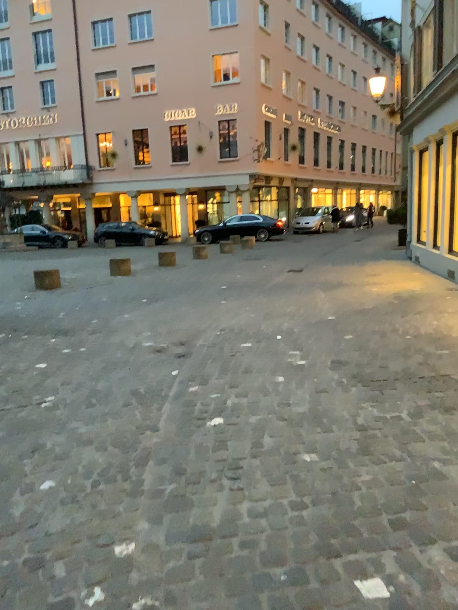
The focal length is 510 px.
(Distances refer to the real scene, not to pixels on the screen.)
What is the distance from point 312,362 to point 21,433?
240 cm

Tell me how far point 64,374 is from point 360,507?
118 inches

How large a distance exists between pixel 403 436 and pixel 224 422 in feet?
3.56

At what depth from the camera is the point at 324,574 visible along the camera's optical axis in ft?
6.00

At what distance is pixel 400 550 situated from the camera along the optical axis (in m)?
1.93

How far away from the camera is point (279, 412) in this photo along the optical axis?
11.0 ft

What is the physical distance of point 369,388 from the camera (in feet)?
12.2

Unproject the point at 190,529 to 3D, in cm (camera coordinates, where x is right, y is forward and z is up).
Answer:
(-16, 214, -98)

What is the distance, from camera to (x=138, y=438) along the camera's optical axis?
307cm

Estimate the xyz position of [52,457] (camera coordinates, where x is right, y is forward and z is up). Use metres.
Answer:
(-1.00, 2.88, -0.91)

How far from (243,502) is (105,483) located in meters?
0.73

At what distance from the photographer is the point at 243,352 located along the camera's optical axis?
15.9 ft

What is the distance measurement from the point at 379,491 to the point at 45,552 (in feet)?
4.86

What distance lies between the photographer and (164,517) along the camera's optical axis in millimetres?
2240

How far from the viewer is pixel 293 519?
85.3 inches

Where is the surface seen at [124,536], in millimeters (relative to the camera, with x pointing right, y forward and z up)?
(-436, 2121, -999)

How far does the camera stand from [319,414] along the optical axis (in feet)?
10.7
